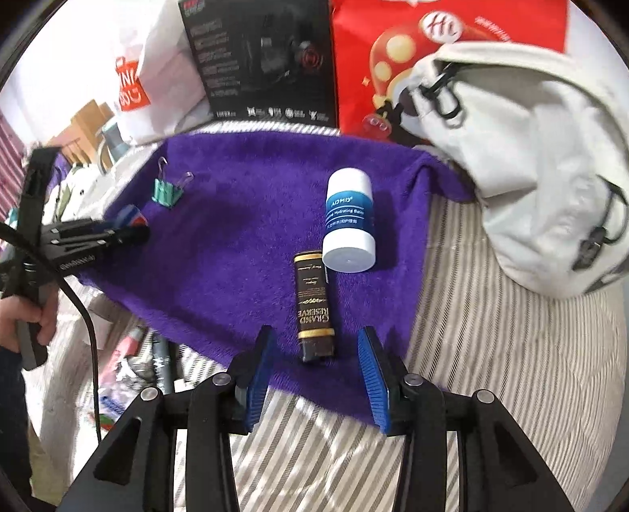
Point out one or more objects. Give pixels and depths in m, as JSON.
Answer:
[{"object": "purple towel", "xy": [232, 245], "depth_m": 0.203}, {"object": "dark tube", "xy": [315, 307], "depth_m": 0.157}, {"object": "white-and-blue balm stick", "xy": [349, 221], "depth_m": 0.159}]

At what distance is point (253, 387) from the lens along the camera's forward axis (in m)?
0.071

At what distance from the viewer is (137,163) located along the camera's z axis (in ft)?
1.094

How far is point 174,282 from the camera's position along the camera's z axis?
19.1cm

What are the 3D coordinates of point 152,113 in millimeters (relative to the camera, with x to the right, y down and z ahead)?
(-256, -230, 279)

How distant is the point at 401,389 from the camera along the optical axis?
0.072 metres

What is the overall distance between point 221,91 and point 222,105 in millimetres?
27

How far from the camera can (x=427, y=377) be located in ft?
0.452

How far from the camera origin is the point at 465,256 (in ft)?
0.594

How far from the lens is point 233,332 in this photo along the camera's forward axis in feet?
0.534

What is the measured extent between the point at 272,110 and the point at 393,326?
310 millimetres

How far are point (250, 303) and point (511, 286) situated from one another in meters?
0.216

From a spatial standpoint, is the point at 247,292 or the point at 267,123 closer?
the point at 247,292

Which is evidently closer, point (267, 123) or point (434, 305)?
point (434, 305)

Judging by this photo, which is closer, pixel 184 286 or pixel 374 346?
pixel 374 346

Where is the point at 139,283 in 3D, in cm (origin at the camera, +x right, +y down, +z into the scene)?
(-16.9, 2.4, 19.4)

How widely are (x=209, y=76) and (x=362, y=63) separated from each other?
0.229 metres

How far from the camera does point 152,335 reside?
0.161 metres
